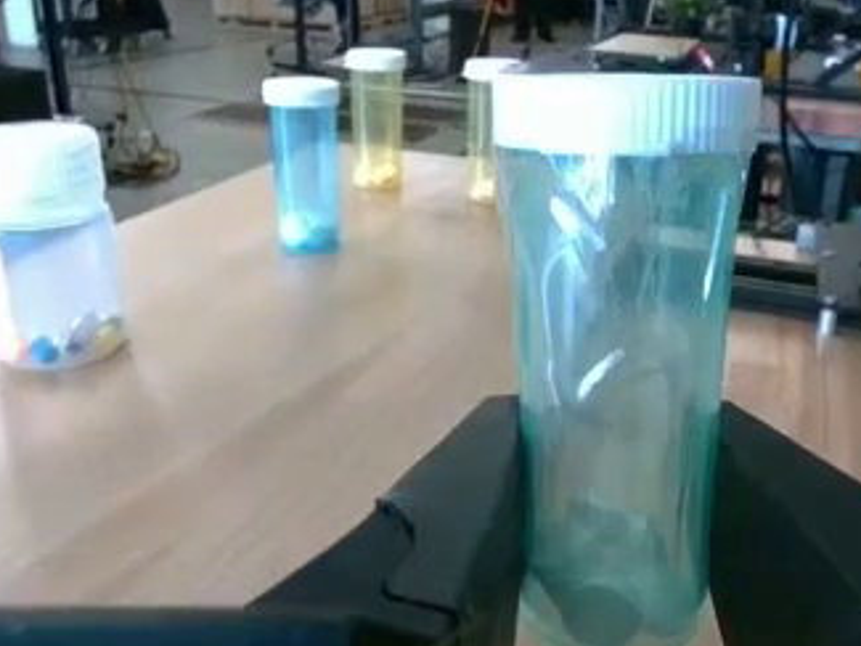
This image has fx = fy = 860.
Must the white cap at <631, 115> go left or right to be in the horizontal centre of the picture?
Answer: left
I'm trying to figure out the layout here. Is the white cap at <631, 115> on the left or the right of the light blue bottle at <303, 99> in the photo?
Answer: right
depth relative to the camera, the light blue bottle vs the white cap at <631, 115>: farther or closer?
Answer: farther
